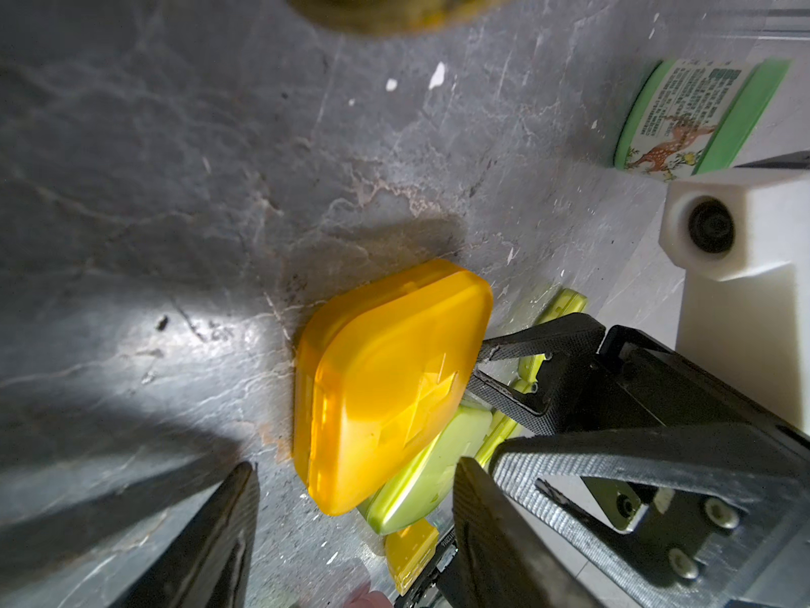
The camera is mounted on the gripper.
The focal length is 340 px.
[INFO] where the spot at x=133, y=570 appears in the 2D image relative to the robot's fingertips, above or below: below
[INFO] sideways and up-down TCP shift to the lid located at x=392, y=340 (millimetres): 9 to the right, 39 up
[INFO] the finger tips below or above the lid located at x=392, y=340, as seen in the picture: below
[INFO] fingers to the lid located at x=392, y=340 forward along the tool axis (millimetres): 8
